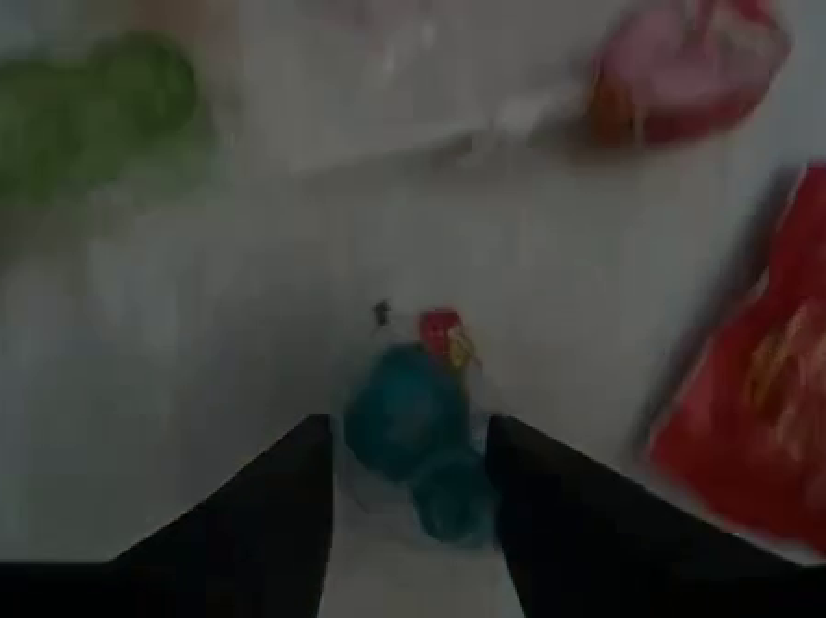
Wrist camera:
Determine whether the gripper is lined up with the stick to a tolerance of 4.9 centimetres. Reply YES or NO.
NO.
Can you tell how far the stick is from the camera? Use a full sentence.
The stick appears at a camera distance of 9.7 centimetres.
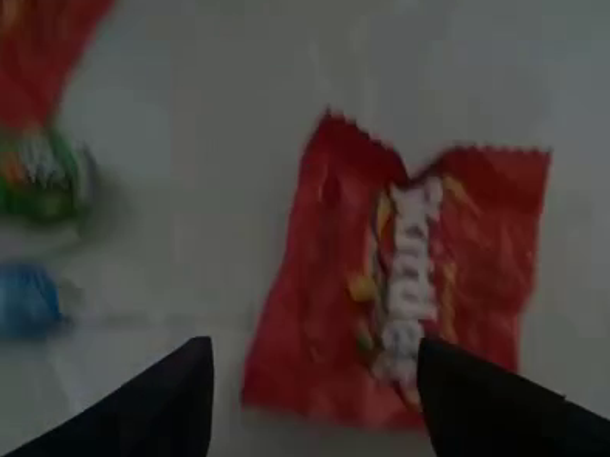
Determine whether the gripper is lined up with the red packet at pixel (409, 285) to a tolerance of 1.1 centimetres. Reply YES or NO.
NO.
Can you tell how far the red packet at pixel (409, 285) is from the camera? Use a full sentence.
The red packet at pixel (409, 285) appears at a camera distance of 13.1 centimetres.
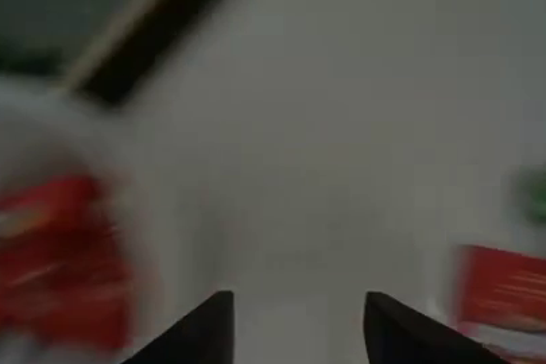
Can you tell how far the red packet at pixel (533, 309) is from the camera? Use a full sentence.
The red packet at pixel (533, 309) appears at a camera distance of 23.6 centimetres.
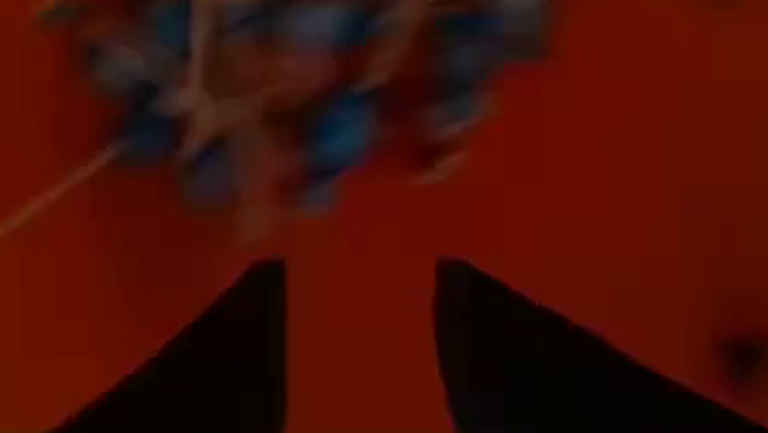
Can you tell how far the lollipops at pixel (297, 50) is from the camera? Use a full sentence.
The lollipops at pixel (297, 50) appears at a camera distance of 18.9 centimetres.
